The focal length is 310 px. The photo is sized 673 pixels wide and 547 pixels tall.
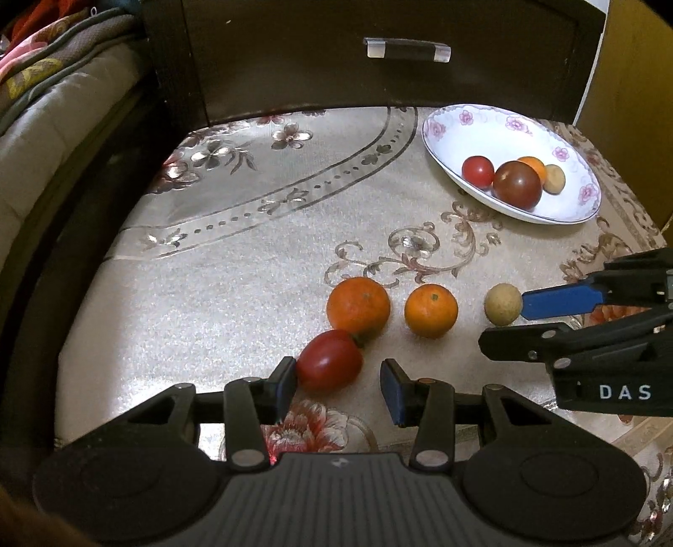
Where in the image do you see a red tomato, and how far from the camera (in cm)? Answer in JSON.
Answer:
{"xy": [329, 365], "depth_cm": 14.5}

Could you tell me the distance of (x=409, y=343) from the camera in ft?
0.58

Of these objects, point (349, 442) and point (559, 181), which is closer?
point (349, 442)

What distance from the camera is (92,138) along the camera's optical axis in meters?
0.19

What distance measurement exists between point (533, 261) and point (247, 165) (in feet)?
0.86

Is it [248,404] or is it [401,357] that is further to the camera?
[401,357]

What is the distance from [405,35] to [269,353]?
0.33 m

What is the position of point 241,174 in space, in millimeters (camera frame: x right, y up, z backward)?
(-88, 106, -260)

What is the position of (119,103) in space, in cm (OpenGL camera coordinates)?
(-22.7, 19.5, -21.9)

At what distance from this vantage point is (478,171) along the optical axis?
0.22 metres

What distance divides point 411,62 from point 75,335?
15.46 inches

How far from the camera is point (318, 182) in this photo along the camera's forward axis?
25.1 centimetres

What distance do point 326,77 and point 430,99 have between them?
0.403 ft

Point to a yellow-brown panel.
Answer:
(631, 97)

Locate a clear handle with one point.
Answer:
(406, 48)

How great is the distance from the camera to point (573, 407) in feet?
0.30

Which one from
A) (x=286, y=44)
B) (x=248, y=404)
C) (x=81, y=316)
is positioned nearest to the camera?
(x=248, y=404)

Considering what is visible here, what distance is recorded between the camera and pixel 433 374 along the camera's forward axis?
16.6 cm

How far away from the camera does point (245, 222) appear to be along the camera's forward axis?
0.23 m

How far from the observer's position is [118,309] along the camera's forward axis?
175 millimetres

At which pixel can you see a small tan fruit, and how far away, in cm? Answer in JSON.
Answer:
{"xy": [502, 303], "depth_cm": 17.0}
